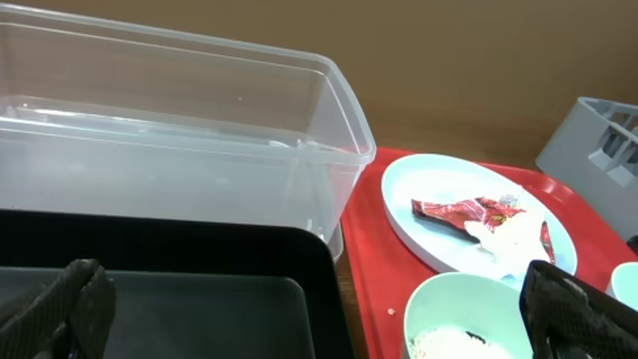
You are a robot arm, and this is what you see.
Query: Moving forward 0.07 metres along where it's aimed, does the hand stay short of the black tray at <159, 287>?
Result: Yes
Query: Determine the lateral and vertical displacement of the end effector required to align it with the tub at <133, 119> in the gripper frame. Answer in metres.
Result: Left: 0.19 metres, then down: 0.11 metres
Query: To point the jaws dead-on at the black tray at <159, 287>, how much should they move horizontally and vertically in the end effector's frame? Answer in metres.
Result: Left: 0.10 metres, then down: 0.14 metres
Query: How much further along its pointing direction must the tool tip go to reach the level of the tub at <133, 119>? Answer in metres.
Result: Roughly 0.32 metres
